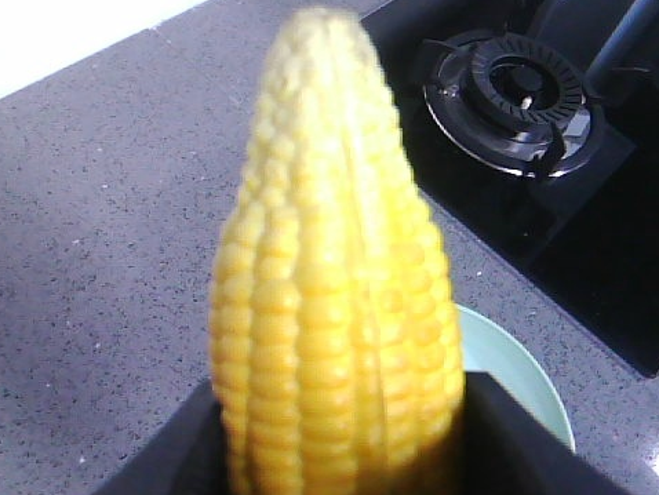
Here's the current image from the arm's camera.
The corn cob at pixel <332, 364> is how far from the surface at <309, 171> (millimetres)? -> 28 millimeters
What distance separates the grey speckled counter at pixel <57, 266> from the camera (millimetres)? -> 478 millimeters
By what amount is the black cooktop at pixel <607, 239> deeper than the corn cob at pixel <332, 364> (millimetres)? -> 490 millimeters
